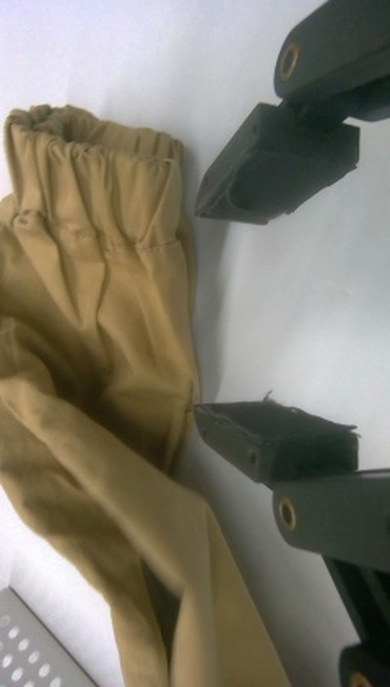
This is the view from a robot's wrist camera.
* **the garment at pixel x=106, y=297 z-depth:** 172 mm
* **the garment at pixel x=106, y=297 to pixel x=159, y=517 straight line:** 108 mm
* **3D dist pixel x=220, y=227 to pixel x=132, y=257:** 47 mm
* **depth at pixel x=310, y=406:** 169 mm
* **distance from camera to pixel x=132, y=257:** 160 mm
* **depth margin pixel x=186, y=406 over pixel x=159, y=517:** 32 mm
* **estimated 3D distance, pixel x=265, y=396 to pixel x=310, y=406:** 23 mm
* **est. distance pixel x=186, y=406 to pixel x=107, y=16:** 210 mm
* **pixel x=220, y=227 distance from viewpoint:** 174 mm
